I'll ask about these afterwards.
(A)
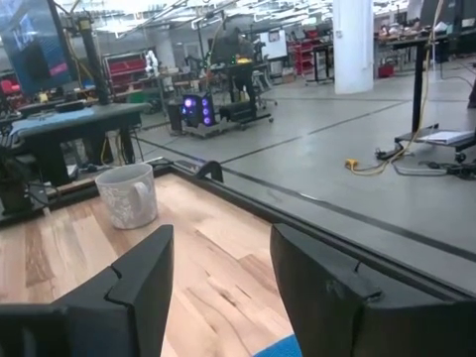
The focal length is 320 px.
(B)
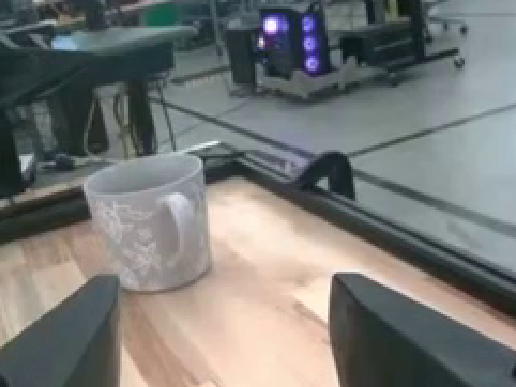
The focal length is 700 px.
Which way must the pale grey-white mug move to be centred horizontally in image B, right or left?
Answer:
right
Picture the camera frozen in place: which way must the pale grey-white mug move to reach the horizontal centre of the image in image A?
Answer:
right
